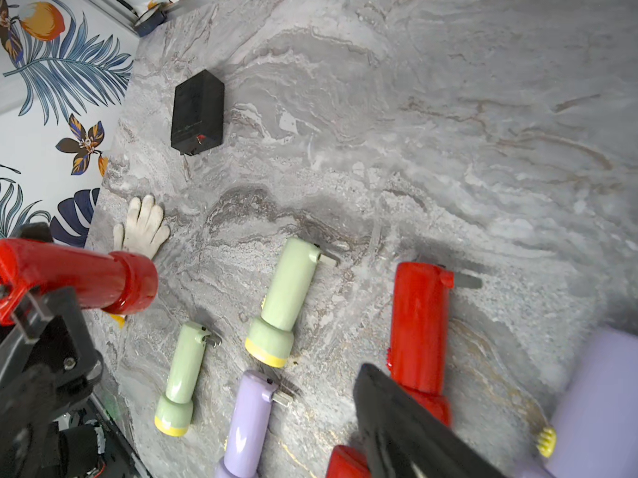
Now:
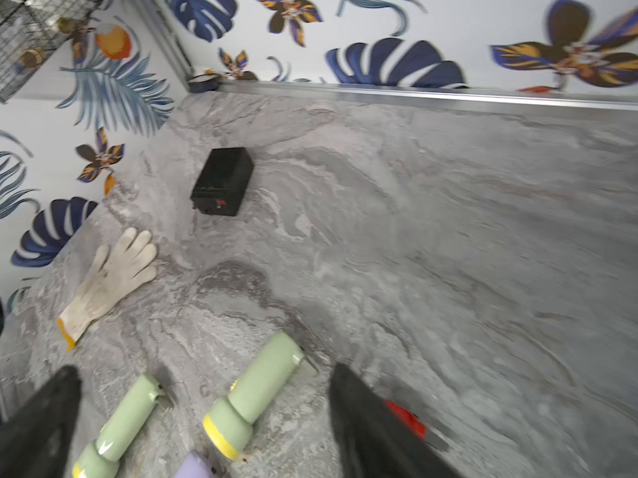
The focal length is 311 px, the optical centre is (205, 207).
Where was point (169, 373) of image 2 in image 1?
[209, 314]
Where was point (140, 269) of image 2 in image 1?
[154, 232]
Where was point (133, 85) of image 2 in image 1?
[82, 57]
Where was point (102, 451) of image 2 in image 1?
[173, 398]
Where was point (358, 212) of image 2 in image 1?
[339, 83]
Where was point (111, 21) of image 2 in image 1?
[30, 0]
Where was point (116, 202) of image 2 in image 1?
[113, 180]
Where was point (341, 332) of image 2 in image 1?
[352, 213]
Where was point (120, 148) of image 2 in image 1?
[98, 126]
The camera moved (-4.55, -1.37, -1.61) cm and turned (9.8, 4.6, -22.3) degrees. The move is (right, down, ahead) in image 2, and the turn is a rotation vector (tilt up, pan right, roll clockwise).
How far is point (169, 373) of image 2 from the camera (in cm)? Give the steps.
Match in image 1: (209, 314)
Lens distortion: small, but non-square pixels can throw off triangulation
Depth by eye ≈ 40.5 cm
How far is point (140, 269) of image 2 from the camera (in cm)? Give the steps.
Match in image 1: (154, 232)
Lens distortion: small
Corrected for the turn = (154, 232) rotated by (-9.8, -4.6, 22.3) degrees = (111, 259)
Disparity in x = 111 − 140 = -29 px
Pixels from centre = 111 − 205 = -94 px
Depth = (focal length × move right − pixels from centre × move ahead) ÷ disparity = (311 × (-4.55) − (-94) × (-1.61)) ÷ (-29) = (-1415.05 − 151.34) ÷ (-29) = -1566.39 ÷ (-29) = 54.0 cm
